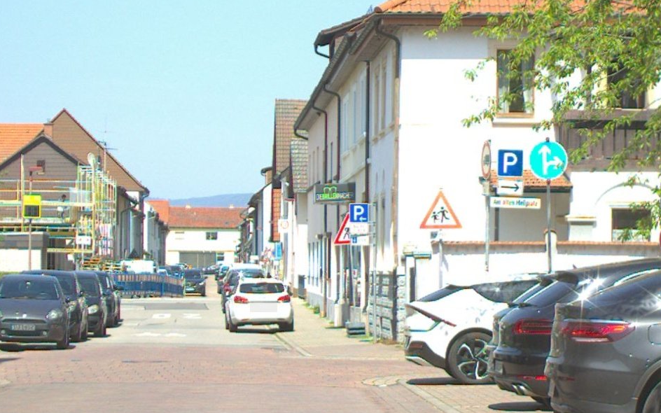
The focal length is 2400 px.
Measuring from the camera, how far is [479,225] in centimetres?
4473

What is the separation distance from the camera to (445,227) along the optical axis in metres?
44.2

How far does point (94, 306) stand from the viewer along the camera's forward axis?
53.5 meters

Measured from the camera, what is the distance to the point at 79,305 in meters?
47.7

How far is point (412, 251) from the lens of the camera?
5129cm
